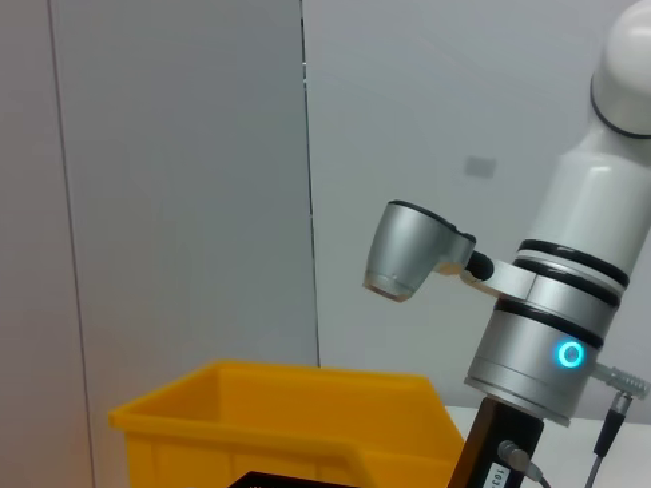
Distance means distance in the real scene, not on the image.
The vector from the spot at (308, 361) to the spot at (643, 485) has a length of 402 mm.
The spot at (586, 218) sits 405 mm from the camera.
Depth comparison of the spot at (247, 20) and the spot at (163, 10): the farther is the spot at (247, 20).
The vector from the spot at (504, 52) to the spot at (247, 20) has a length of 268 mm.
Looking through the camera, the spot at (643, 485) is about 677 mm away.
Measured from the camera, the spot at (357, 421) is 617 mm away.
